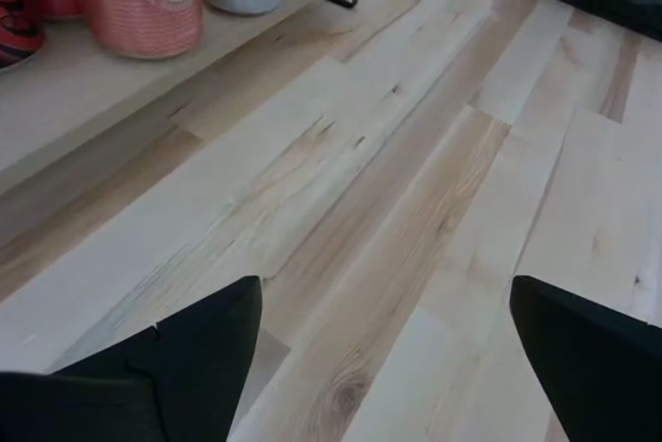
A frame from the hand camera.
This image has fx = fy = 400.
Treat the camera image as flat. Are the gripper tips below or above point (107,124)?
below
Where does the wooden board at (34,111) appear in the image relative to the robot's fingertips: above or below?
above
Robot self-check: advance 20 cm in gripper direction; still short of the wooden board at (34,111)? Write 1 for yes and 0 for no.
0
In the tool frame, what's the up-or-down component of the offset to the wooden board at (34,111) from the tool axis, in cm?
up: 4.1
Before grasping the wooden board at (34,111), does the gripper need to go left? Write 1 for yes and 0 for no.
1
